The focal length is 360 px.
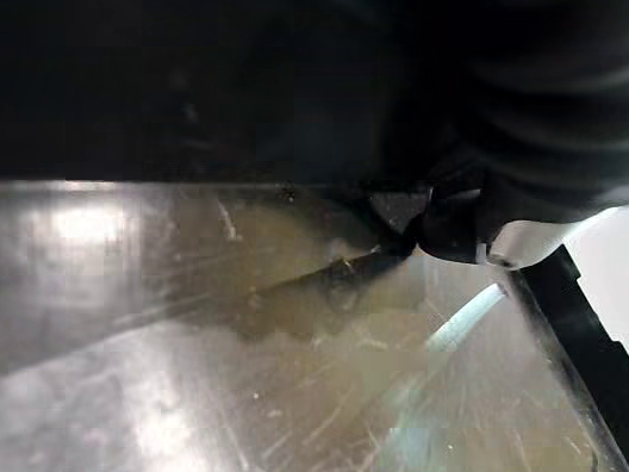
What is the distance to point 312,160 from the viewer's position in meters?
0.066

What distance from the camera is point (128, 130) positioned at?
42 millimetres

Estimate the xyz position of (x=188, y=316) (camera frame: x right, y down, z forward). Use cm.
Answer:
(-2.0, 1.3, 5.5)

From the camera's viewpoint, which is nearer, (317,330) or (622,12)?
(622,12)

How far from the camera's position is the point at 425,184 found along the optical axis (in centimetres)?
8.4

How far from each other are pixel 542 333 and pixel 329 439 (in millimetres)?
124

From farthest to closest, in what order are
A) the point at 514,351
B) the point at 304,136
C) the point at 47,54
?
1. the point at 514,351
2. the point at 304,136
3. the point at 47,54

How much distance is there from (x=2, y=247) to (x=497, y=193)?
0.238 feet

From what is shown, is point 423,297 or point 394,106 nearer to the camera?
point 394,106

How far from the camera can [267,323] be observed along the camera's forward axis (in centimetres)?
6.7

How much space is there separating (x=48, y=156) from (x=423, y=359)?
0.298ft

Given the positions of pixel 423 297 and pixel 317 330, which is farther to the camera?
pixel 423 297

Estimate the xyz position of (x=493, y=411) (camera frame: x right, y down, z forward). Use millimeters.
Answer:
(59, 58, 117)

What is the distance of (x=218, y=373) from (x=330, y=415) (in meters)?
0.027

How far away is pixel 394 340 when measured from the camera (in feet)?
0.298

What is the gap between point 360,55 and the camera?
48 millimetres

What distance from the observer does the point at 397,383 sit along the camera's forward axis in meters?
0.086

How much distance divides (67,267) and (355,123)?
54 mm

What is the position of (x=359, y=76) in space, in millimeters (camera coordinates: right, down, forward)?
(7, -24, 58)

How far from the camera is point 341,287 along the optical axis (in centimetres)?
8.3

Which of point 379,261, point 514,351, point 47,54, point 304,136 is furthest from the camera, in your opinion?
point 514,351

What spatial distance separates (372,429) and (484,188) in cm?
5.4

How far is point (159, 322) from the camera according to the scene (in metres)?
0.051
